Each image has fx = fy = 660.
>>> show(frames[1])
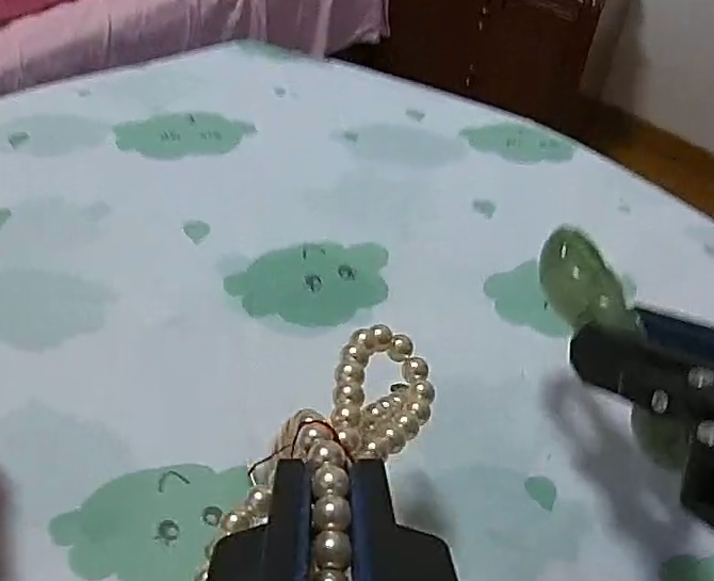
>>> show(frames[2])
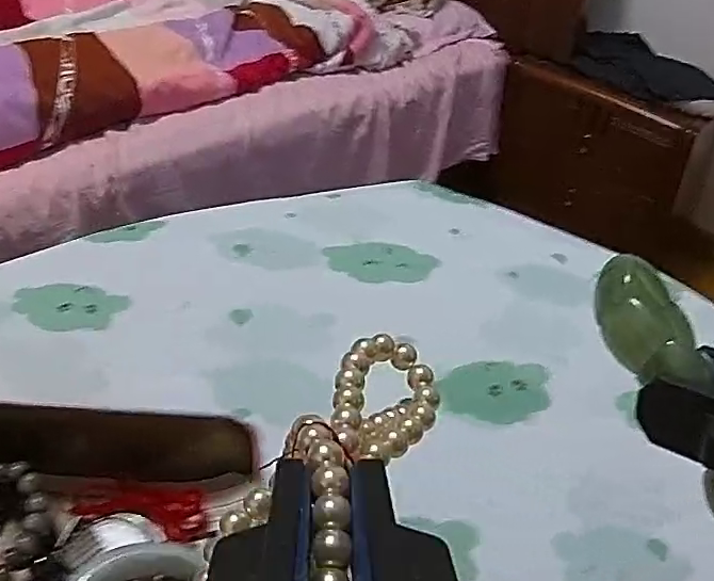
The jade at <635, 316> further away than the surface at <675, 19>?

No.

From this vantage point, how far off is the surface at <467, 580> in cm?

About 24.0 cm.

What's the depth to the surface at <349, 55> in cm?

About 129.8 cm.

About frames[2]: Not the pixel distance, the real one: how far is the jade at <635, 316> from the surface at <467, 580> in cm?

About 13.7 cm.

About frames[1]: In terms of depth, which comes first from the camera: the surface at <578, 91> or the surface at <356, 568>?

The surface at <356, 568>.

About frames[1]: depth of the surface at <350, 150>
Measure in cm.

About 32.6 cm.

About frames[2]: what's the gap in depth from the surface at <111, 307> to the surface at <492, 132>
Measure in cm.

About 130.6 cm.

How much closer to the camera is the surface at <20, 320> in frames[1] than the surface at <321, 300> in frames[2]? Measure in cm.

15.3 cm.

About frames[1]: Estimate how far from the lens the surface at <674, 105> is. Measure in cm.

About 164.1 cm.

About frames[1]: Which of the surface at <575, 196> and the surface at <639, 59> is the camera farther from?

The surface at <639, 59>.

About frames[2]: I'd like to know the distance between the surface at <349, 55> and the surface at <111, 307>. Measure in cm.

About 108.1 cm.

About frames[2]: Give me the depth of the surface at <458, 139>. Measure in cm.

About 155.2 cm.

